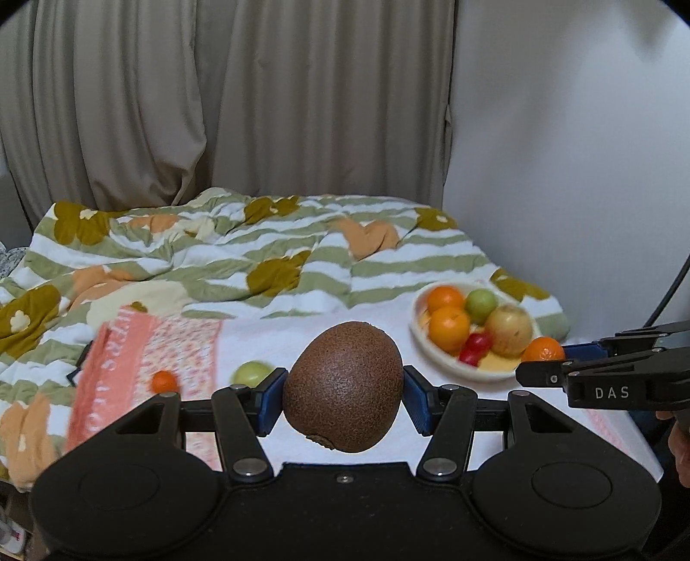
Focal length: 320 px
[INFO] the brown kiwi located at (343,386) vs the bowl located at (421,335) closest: the brown kiwi
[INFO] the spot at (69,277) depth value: 68.8 cm
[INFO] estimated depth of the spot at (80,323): 59.9 cm
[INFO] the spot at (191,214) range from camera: 109.0 cm
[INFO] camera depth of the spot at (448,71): 114.4 cm
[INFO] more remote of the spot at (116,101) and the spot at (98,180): the spot at (98,180)
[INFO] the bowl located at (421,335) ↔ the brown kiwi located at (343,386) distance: 28.6 cm
